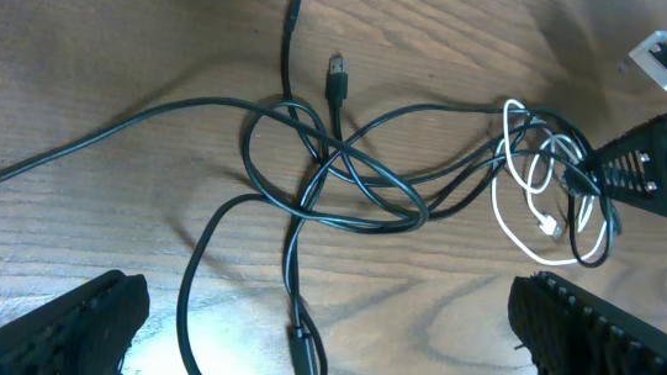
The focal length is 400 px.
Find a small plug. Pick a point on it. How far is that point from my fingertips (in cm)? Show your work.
Where the fingertips would meet: pixel (327, 295), depth ≈ 9.5 cm
Small plug: pixel (338, 65), depth ≈ 29.3 cm
Ahead = object depth - fingertip depth = 29.3 - 9.5 = 19.8 cm
Right of the fingertips ≈ 0.6 cm
Down from the fingertips ≈ -9.8 cm
Straight-line distance = sqrt(ahead^2 + right^2 + down^2) = sqrt(19.8^2 + 0.6^2 + (-9.8)^2) = 22.1 cm
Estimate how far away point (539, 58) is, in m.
0.392
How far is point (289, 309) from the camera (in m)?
0.265
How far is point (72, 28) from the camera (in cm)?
22.5
